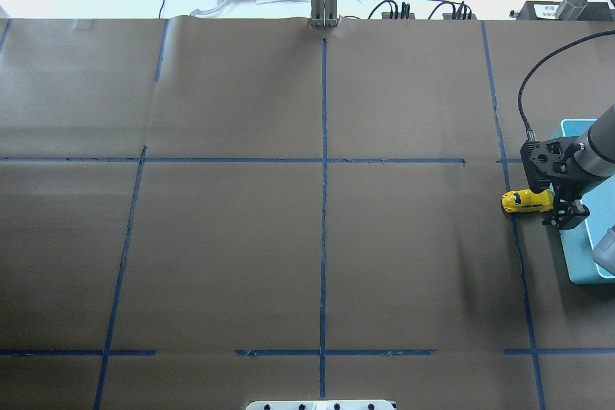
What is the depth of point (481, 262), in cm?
82.2
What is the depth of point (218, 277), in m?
0.803
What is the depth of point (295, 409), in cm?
70.9
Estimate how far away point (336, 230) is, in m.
0.841
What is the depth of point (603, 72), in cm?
98.7
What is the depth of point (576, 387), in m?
0.740
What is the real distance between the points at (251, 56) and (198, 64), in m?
0.130
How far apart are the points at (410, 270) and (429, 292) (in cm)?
5.7
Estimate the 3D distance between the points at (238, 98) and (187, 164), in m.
0.199
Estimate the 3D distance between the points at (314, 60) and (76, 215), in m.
0.632
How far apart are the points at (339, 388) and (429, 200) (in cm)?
41.5
